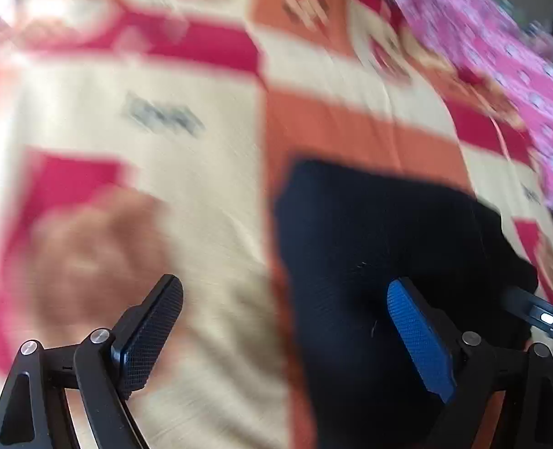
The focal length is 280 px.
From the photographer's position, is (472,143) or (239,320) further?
(472,143)

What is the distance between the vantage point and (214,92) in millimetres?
214

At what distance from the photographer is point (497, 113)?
0.692 m

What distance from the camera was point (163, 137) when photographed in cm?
18.9

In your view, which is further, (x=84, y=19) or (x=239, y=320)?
(x=84, y=19)

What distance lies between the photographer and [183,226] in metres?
0.167

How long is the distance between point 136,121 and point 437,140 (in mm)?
311

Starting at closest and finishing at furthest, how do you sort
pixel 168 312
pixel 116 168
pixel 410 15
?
pixel 168 312
pixel 116 168
pixel 410 15

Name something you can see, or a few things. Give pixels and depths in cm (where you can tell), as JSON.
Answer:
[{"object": "black pants", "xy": [384, 276]}, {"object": "pink quilt", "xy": [510, 60]}, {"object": "patterned blanket", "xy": [178, 184], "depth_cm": 18.0}]

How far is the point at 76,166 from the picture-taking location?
0.531 feet

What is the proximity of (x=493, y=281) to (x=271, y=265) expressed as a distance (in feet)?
0.506

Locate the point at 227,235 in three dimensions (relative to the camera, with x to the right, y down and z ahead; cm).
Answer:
(-3.0, 0.7, 17.3)

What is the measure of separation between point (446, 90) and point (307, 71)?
0.611 metres

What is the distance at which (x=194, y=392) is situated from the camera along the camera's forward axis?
11.5cm

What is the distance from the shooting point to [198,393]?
11.5 centimetres

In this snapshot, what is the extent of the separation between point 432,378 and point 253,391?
89mm

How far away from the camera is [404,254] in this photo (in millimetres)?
133

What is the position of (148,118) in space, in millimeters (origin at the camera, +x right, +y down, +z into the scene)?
(-100, -81, 191)
